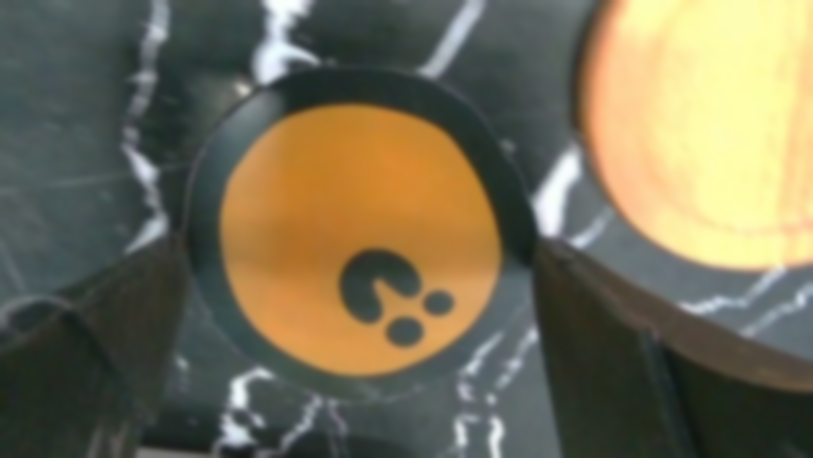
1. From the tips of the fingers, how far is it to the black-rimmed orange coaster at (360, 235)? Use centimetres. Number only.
0.4
